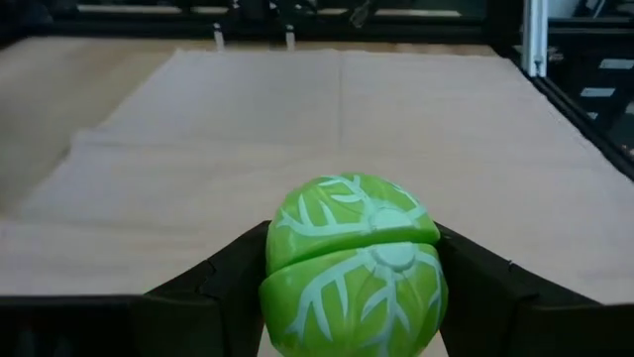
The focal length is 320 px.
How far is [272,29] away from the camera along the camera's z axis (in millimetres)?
472

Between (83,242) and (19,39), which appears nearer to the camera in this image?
(83,242)

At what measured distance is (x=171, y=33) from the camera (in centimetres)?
49.0

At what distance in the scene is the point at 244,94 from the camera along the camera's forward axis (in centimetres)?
35.5

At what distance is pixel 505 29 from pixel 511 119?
0.218 meters

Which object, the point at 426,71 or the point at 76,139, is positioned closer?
the point at 76,139

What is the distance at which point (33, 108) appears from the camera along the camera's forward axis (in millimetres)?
338

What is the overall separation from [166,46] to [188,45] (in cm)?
3.1

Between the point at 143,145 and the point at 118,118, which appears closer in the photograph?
the point at 143,145

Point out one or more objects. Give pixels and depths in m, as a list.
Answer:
- round light-green toy cabbage (352,267): 0.068 m

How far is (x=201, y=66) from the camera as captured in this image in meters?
0.412

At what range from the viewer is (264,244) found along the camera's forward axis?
0.086m

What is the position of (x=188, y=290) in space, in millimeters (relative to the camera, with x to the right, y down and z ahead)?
(-26, 21, 62)

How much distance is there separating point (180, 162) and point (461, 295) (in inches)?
9.81

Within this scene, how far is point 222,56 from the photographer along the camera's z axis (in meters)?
0.437

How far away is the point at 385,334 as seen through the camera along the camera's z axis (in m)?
0.064

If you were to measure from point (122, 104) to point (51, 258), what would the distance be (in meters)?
0.199

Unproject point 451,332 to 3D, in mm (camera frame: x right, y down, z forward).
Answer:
(33, 38, 79)
